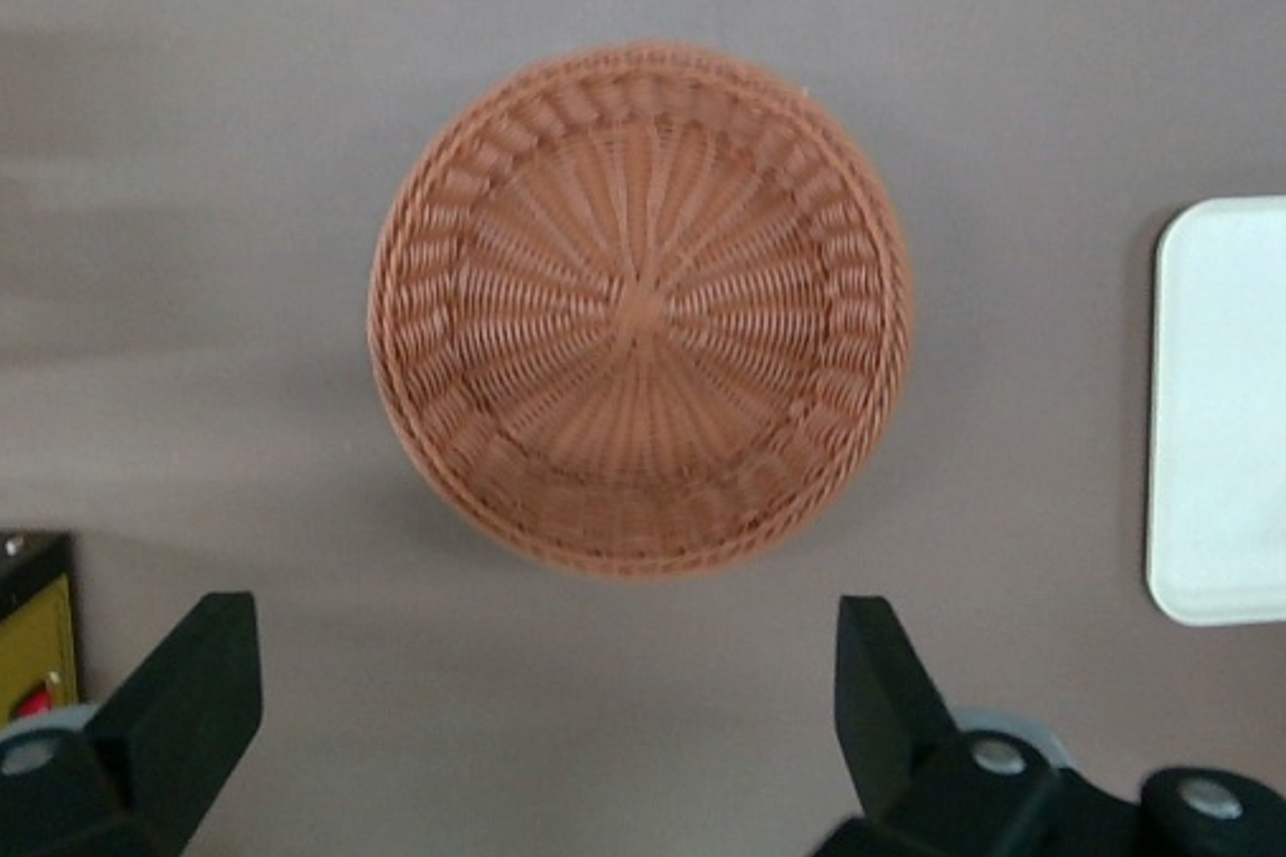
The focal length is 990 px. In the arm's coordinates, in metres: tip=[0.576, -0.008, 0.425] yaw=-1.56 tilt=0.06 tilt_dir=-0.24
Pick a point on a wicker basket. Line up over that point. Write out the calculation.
Wicker basket: at (640, 313)
Where the gripper would land: (592, 312)
Gap right in the picture: about 0.028 m
Gap up in the picture: about 0.000 m
Picture right, in the arm's axes = (cos(yaw), sin(yaw)) = (cos(-1.56), sin(-1.56)) = (0.011, -1.000)
Picture up, in the arm's axes = (-sin(yaw), cos(yaw)) = (1.000, 0.011)
Move = gap right * picture right + gap up * picture up = 0.028 * (0.011, -1.000) + 0.000 * (1.000, 0.011) = (0.000, -0.028) m
New position = tip + move = (0.576, -0.008) + (0.000, -0.028) = (0.576, -0.036) m
Length of the move = sqrt(0.000^2 + (-0.028)^2) = 0.028 m
Already lined up (within 0.02 m)? 0.028 >= 0.02, so no
